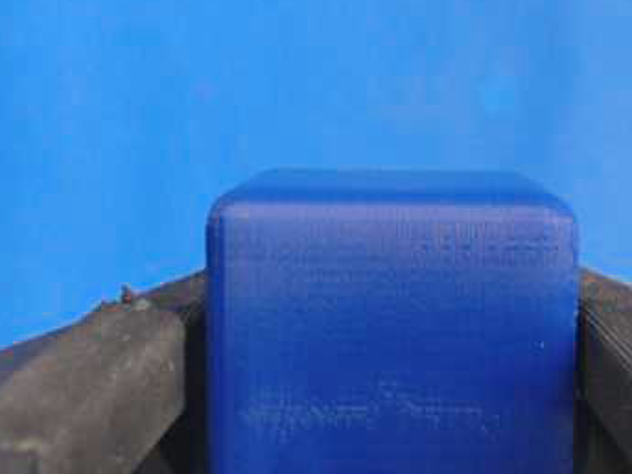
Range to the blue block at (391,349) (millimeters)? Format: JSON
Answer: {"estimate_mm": 131}
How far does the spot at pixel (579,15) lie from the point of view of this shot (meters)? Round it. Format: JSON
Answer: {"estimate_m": 0.36}
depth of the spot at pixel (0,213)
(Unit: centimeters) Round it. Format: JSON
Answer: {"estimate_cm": 36}
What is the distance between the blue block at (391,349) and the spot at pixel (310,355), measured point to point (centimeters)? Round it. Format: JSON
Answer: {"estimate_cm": 1}
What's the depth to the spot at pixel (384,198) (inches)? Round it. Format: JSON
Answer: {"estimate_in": 5}
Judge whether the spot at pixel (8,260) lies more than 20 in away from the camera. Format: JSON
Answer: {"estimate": false}
